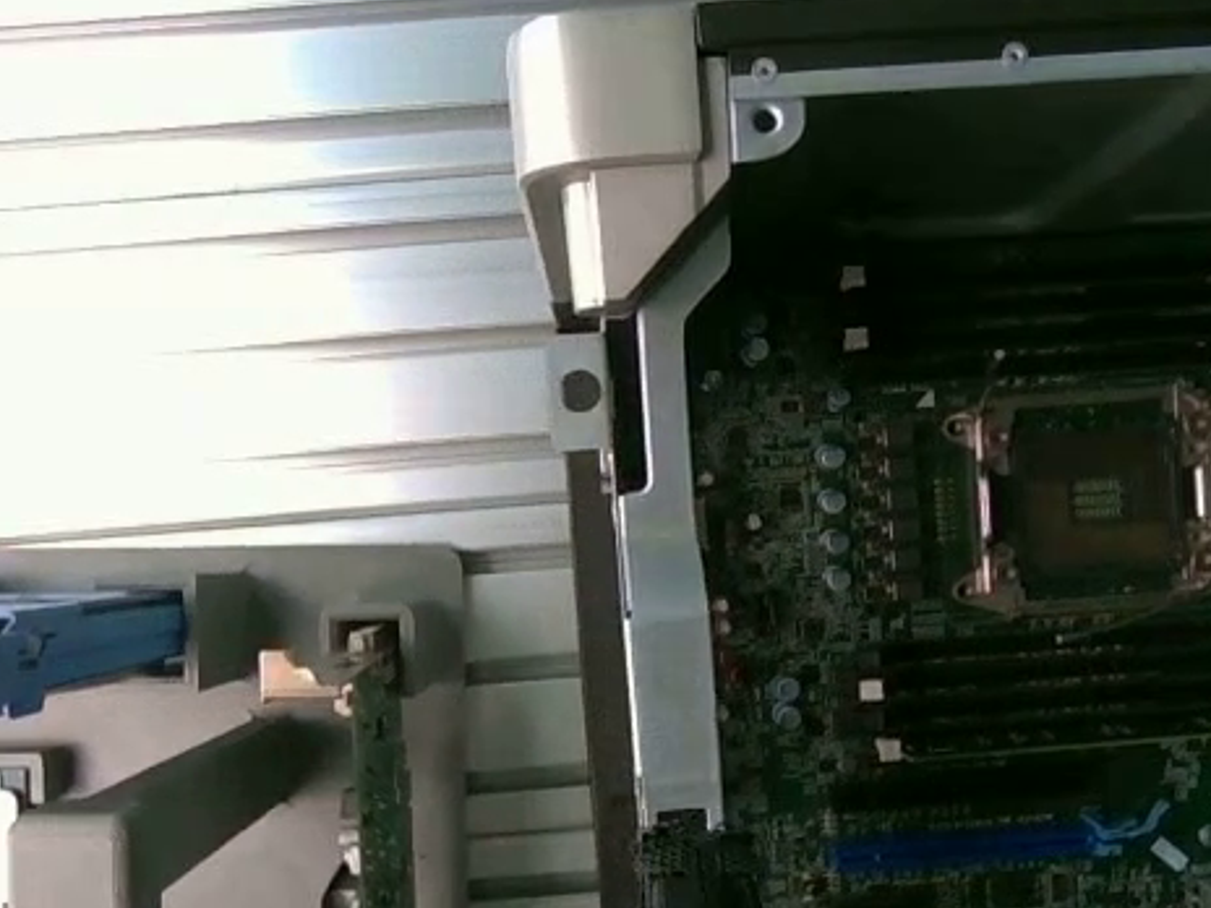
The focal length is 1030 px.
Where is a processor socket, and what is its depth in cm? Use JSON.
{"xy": [1092, 481], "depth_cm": 35.0}
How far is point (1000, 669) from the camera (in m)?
0.352
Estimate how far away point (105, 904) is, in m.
0.226
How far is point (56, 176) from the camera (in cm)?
36.4
